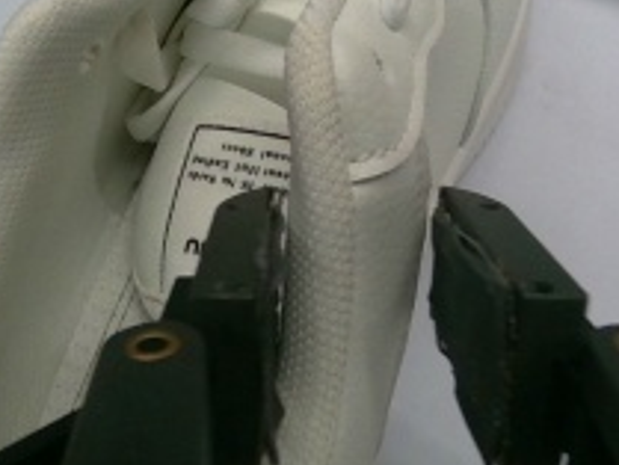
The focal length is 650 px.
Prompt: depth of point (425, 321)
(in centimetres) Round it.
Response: Depth: 18 centimetres.

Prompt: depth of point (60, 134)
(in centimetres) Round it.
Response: Depth: 11 centimetres.

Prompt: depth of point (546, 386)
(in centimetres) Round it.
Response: Depth: 8 centimetres.

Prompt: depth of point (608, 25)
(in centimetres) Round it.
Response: Depth: 21 centimetres.

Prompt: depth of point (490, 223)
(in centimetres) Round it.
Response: Depth: 9 centimetres.

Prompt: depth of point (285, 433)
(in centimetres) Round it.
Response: Depth: 9 centimetres.

